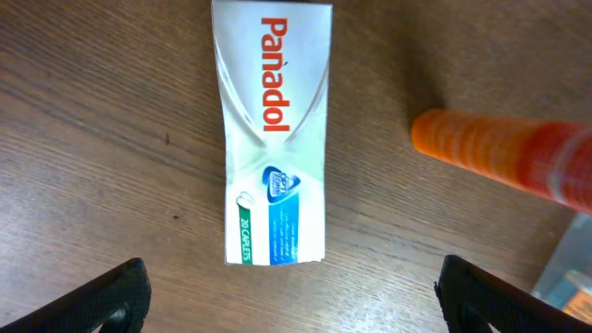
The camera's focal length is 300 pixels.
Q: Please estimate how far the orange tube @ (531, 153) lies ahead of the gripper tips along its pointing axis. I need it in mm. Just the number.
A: 24
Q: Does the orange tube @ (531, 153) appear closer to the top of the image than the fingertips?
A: yes
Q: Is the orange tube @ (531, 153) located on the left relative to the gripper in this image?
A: no
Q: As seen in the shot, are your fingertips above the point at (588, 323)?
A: yes
